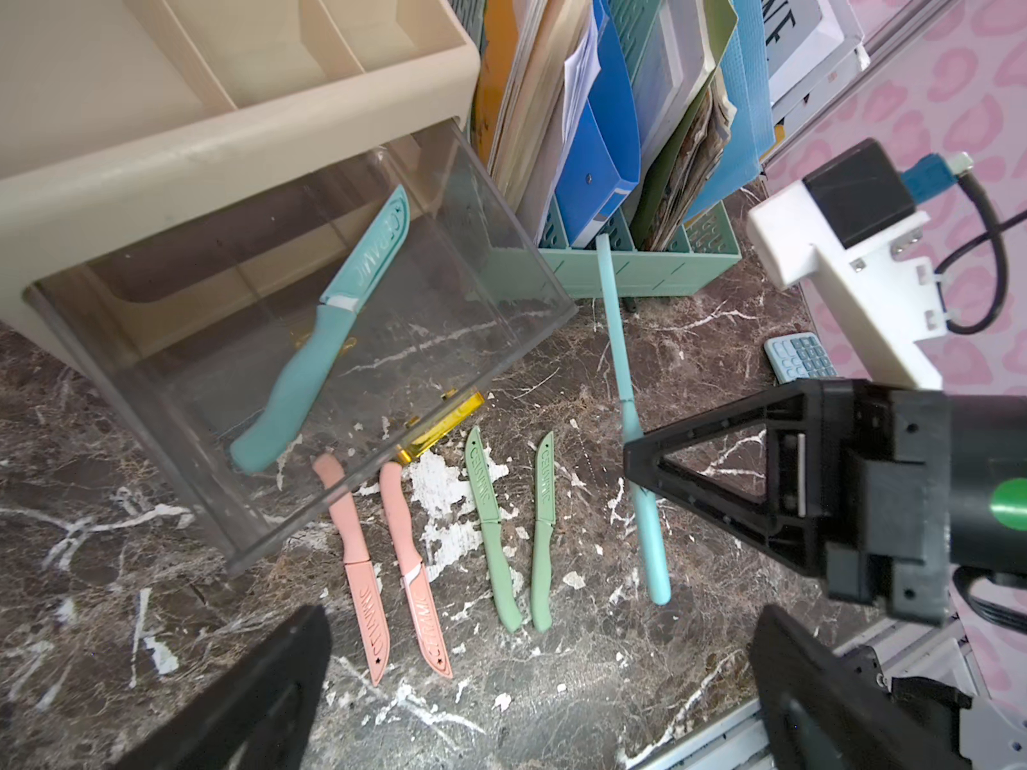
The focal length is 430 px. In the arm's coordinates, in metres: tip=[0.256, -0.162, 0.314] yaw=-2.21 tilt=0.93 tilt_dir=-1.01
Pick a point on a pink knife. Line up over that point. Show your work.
Pink knife: pixel (362, 584)
Going straight down, the gripper lands at: (375, 580)
Gap right in the picture ≈ -0.010 m
Gap up in the picture ≈ -0.002 m
Picture right, in the arm's axes = (cos(yaw), sin(yaw)) = (cos(-2.21), sin(-2.21)) = (-0.597, -0.803)
Picture up, in the arm's axes = (-sin(yaw), cos(yaw)) = (0.803, -0.597)
Move = gap right · picture right + gap up · picture up = -0.010 · (-0.597, -0.803) + (-0.002) · (0.803, -0.597) = (0.004, 0.009) m
New position = tip + move = (0.256, -0.162) + (0.004, 0.009) = (0.260, -0.153) m
Length of the move = √(0.004² + 0.009²) = 0.010 m
Already lined up (within 0.02 m)? 0.010 < 0.02, so yes
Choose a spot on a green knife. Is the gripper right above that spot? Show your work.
Green knife: pixel (478, 469)
Going straight down, the gripper lands at: (375, 580)
Gap right in the picture ≈ 0.079 m
Gap up in the picture ≈ 0.088 m
Picture right, in the arm's axes = (cos(yaw), sin(yaw)) = (cos(-2.21), sin(-2.21)) = (-0.597, -0.803)
Picture up, in the arm's axes = (-sin(yaw), cos(yaw)) = (0.803, -0.597)
Move = gap right · picture right + gap up · picture up = 0.079 · (-0.597, -0.803) + 0.088 · (0.803, -0.597) = (0.024, -0.116) m
New position = tip + move = (0.256, -0.162) + (0.024, -0.116) = (0.280, -0.278) m
Length of the move = √(0.024² + (-0.116)²) = 0.118 m
Lined up (within 0.02 m)? 0.118 ≥ 0.02, so no
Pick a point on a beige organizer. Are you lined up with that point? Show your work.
Beige organizer: pixel (123, 116)
Going straight down, the gripper lands at: (375, 580)
Gap right in the picture ≈ -0.134 m
Gap up in the picture ≈ 0.155 m
Picture right, in the arm's axes = (cos(yaw), sin(yaw)) = (cos(-2.21), sin(-2.21)) = (-0.597, -0.803)
Picture up, in the arm's axes = (-sin(yaw), cos(yaw)) = (0.803, -0.597)
Move = gap right · picture right + gap up · picture up = -0.134 · (-0.597, -0.803) + 0.155 · (0.803, -0.597) = (0.204, 0.015) m
New position = tip + move = (0.256, -0.162) + (0.204, 0.015) = (0.460, -0.147) m
Length of the move = √(0.204² + 0.015²) = 0.205 m
Lined up (within 0.02 m)? 0.205 ≥ 0.02, so no
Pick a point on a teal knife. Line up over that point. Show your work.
Teal knife: pixel (255, 450)
Going straight down, the gripper lands at: (375, 580)
Gap right in the picture ≈ -0.078 m
Gap up in the picture ≈ 0.057 m
Picture right, in the arm's axes = (cos(yaw), sin(yaw)) = (cos(-2.21), sin(-2.21)) = (-0.597, -0.803)
Picture up, in the arm's axes = (-sin(yaw), cos(yaw)) = (0.803, -0.597)
Move = gap right · picture right + gap up · picture up = -0.078 · (-0.597, -0.803) + 0.057 · (0.803, -0.597) = (0.092, 0.029) m
New position = tip + move = (0.256, -0.162) + (0.092, 0.029) = (0.348, -0.133) m
Length of the move = √(0.092² + 0.029²) = 0.096 m
Already lined up (within 0.02 m)? 0.096 ≥ 0.02, so no
